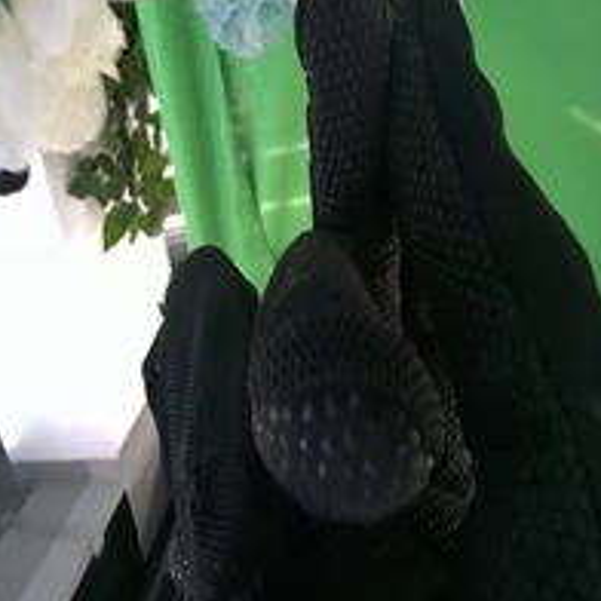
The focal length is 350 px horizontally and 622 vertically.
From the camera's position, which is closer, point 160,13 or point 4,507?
point 160,13

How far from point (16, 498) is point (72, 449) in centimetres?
67.9

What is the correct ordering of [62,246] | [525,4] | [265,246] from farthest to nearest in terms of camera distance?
[62,246], [265,246], [525,4]

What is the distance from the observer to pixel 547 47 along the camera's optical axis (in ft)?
3.116

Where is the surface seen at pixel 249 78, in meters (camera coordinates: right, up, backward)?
(-0.168, 0.417, -1.153)

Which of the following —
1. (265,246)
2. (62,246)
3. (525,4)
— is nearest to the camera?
(525,4)

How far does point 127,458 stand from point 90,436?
28.8cm

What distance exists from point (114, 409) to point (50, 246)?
76.2cm

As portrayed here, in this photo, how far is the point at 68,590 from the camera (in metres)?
2.384

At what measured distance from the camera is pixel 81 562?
2.471 m

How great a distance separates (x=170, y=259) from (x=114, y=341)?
627 millimetres

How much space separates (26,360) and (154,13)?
2.304 meters

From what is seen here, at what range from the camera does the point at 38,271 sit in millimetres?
2422

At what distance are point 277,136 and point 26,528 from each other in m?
2.938

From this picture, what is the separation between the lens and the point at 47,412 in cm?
272.9

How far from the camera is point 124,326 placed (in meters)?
2.689

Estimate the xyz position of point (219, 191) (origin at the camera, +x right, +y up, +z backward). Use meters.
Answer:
(-0.287, 0.217, -1.239)

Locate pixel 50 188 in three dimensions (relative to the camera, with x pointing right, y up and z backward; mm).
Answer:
(-1607, 407, -2292)

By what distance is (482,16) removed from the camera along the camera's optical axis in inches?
37.72

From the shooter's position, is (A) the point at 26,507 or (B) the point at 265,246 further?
(A) the point at 26,507

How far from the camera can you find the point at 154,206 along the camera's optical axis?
2.496 m

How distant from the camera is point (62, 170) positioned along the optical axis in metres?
2.353

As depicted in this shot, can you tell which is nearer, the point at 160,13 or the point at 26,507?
the point at 160,13
